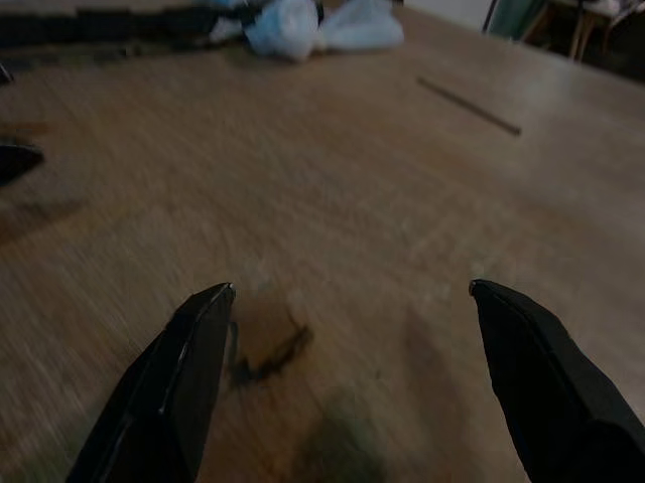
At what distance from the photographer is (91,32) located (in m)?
0.27

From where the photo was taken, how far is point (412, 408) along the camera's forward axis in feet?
0.40

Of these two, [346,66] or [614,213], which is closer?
[614,213]

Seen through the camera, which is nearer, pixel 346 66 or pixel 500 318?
pixel 500 318

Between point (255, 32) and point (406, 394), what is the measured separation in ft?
0.90

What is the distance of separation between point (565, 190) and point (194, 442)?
0.704 ft

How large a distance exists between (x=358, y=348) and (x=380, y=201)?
83 millimetres

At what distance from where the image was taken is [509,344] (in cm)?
8.9

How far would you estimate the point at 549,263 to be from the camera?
17.3 centimetres

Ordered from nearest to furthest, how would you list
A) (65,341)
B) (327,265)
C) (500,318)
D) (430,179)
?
(500,318) → (65,341) → (327,265) → (430,179)

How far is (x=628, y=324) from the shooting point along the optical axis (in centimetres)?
15.2

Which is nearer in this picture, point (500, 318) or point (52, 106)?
point (500, 318)

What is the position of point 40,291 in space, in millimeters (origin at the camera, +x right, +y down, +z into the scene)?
(-97, 19, 140)

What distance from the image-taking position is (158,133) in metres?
0.22

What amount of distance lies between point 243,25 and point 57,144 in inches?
6.61

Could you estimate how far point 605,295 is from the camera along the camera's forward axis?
162 millimetres

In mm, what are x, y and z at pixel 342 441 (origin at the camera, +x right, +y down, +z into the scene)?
(5, 57, 113)

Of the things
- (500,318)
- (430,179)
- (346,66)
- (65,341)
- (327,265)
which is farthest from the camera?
(346,66)

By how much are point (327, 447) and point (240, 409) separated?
0.03 meters

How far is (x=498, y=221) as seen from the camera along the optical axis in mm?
191

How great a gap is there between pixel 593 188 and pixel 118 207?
0.774 ft

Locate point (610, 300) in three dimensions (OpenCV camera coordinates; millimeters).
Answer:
(111, 26, 160)

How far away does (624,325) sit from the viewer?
0.15 m
